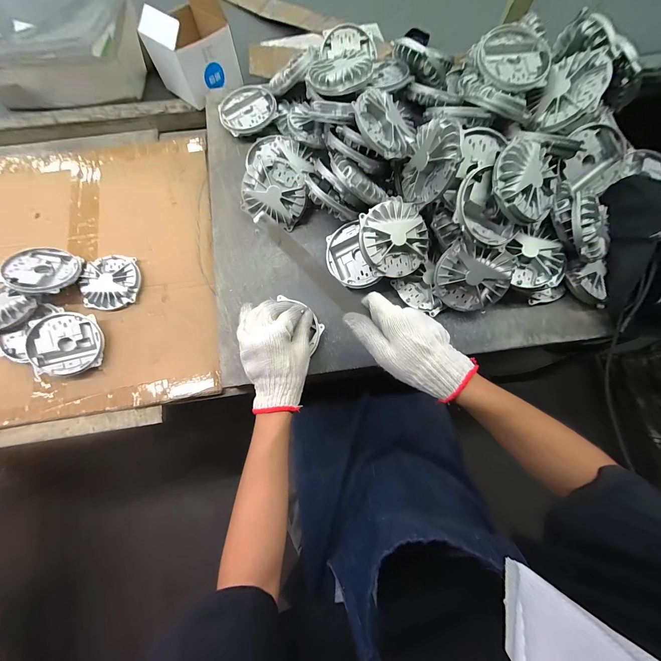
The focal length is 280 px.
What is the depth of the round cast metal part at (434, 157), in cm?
39.9
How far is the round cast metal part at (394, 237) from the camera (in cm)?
42.2
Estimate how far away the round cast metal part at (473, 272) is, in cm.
43.4
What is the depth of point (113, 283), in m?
0.531
